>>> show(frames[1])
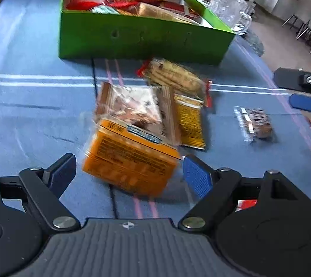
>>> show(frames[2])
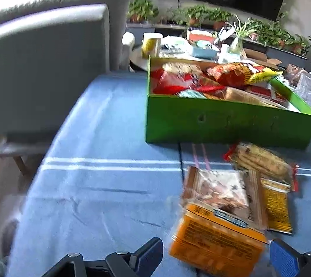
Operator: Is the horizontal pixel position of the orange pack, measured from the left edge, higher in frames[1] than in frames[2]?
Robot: no
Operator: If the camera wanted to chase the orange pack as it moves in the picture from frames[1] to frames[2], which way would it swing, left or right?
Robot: right
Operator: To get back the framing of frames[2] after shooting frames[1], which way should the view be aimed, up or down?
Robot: up
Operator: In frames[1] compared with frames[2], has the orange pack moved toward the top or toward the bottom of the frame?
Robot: toward the top
